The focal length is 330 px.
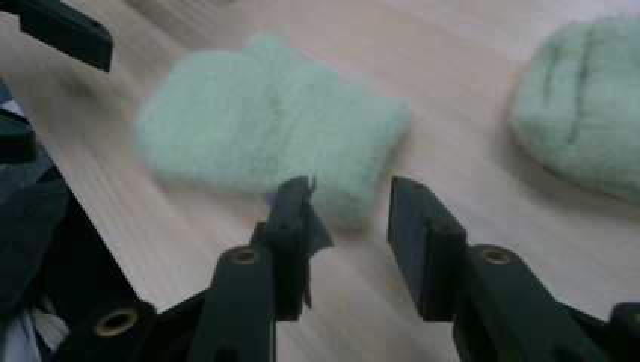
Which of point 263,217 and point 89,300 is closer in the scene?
point 263,217

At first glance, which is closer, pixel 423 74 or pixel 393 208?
pixel 393 208

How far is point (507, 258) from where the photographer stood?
66 millimetres

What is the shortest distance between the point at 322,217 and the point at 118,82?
0.157 meters

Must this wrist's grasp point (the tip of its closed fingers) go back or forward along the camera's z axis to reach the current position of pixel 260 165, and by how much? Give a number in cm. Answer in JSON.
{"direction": "forward", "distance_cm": 2.0}

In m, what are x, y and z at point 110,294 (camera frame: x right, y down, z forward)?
(-0.142, 0.078, 0.222)

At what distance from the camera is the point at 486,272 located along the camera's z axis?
0.203ft

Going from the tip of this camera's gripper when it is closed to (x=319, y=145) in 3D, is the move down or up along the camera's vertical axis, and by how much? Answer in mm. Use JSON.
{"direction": "up", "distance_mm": 21}

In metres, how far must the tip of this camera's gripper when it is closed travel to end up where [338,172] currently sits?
0.016

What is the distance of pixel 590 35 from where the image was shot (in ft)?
0.409

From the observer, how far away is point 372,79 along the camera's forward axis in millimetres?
163

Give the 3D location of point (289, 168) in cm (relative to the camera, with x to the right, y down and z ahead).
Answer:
(-1.2, -0.5, 12.9)

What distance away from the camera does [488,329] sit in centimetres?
5.6

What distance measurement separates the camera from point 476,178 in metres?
0.131

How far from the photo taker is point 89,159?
17.5 centimetres

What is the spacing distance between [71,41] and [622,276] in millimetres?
253

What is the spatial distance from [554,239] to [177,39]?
0.730 ft

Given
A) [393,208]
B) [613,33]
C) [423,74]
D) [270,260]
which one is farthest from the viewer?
[423,74]

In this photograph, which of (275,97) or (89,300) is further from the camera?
(89,300)

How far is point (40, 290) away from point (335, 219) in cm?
23.9

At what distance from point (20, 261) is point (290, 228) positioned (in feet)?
0.884

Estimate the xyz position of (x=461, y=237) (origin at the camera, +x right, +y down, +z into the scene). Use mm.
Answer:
(30, 12, 69)

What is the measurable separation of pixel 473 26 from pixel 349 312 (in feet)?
0.494

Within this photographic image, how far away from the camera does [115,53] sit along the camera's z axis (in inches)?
8.26

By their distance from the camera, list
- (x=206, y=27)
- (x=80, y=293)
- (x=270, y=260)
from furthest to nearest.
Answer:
(x=80, y=293) → (x=206, y=27) → (x=270, y=260)

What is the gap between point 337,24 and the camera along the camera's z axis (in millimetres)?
184

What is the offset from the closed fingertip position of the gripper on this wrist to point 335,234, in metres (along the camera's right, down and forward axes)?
(-0.002, 0.015, 0.020)
